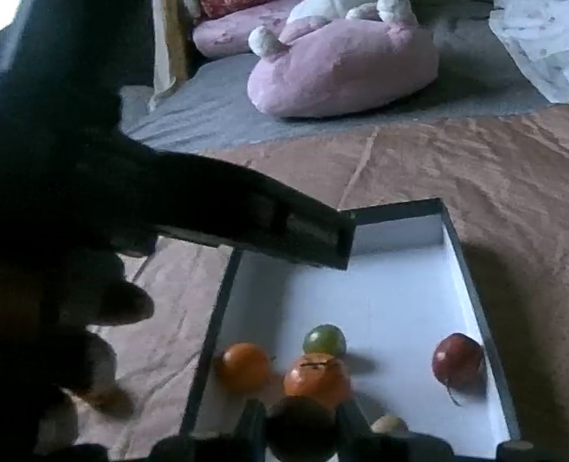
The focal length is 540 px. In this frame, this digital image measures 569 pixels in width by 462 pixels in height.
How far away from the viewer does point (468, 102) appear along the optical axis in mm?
772

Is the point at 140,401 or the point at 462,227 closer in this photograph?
the point at 140,401

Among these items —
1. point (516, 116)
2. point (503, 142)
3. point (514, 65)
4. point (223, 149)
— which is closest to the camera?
point (503, 142)

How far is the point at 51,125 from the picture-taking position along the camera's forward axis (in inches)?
4.36

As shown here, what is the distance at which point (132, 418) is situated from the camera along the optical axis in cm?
35.1

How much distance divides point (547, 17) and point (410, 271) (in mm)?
920

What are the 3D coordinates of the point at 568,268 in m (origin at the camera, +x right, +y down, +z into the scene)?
(0.228, 0.026, 0.392)

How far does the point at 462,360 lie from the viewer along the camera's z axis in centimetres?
30.3

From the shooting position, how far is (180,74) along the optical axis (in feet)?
4.98

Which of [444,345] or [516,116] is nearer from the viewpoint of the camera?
[444,345]

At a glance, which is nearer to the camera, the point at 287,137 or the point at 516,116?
the point at 516,116

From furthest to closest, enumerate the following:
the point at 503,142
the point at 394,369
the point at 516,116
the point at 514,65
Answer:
1. the point at 514,65
2. the point at 516,116
3. the point at 503,142
4. the point at 394,369

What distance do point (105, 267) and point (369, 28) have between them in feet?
2.34

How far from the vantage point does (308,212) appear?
172mm

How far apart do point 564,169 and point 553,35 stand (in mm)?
580

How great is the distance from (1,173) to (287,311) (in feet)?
1.09

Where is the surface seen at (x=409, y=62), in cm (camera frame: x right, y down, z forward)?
(18.4, -25.5, 76.8)

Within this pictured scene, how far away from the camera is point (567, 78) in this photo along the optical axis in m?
0.76

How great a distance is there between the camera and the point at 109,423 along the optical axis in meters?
0.35

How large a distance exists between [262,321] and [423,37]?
562 mm

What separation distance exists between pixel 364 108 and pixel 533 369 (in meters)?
0.55

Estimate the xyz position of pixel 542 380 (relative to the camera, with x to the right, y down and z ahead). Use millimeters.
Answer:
(162, 91, 302)

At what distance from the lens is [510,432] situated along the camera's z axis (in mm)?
236
